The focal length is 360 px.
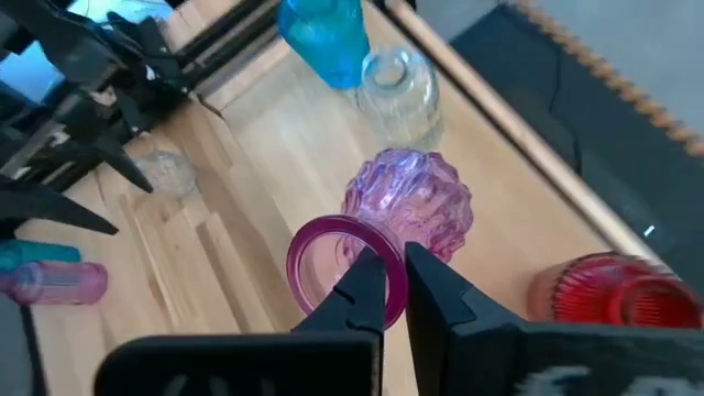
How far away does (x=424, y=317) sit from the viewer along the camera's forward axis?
7.4 centimetres

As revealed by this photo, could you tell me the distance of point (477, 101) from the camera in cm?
45.9

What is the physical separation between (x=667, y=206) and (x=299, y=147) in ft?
3.959

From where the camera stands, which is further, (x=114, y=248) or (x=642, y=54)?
(x=642, y=54)

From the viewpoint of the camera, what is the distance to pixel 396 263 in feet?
0.303

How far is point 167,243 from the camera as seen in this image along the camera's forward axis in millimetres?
541

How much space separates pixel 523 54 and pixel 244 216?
1244 mm

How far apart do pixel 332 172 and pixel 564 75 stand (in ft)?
4.118

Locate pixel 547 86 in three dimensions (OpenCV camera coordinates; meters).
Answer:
(0.669, -0.396, 1.253)

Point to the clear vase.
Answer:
[398, 88]

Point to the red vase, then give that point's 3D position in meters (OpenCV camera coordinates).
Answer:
(604,293), at (0.107, 0.041, 0.154)

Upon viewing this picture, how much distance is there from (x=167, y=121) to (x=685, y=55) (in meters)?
1.564

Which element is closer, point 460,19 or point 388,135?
point 388,135

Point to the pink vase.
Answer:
[414,204]

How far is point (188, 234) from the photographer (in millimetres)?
534

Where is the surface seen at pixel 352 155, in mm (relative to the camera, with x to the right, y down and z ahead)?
(-5, -40, 330)

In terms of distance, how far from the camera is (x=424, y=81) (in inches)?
9.47

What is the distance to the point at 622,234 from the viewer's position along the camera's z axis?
0.377 metres

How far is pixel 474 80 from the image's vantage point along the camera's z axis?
47.0 cm

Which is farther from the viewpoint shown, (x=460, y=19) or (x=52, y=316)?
(x=460, y=19)
